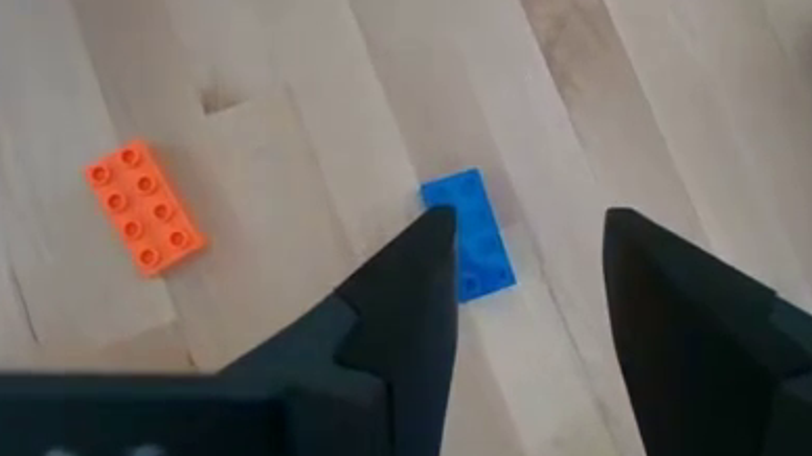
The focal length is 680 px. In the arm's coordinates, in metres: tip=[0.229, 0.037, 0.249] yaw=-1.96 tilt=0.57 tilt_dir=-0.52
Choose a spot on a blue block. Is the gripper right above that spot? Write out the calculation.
Blue block: at (482, 235)
Where the gripper would land: (440, 273)
Gap right in the image ≈ 0.020 m
Gap up in the image ≈ 0.019 m
Image right, in the arm's axes = (cos(yaw), sin(yaw)) = (cos(-1.96), sin(-1.96)) = (-0.379, -0.925)
Image up, in the arm's axes = (-sin(yaw), cos(yaw)) = (0.925, -0.379)
Move = gap right × image right + gap up × image up = 0.020 × (-0.379, -0.925) + 0.019 × (0.925, -0.379) = (0.010, -0.026) m
Target = tip + move = (0.229, 0.037) + (0.010, -0.026) = (0.239, 0.011) m
Distance to move = √(0.010² + (-0.026)²) = 0.028 m
Lined up (within 0.02 m)? 0.028 ≥ 0.02, so no
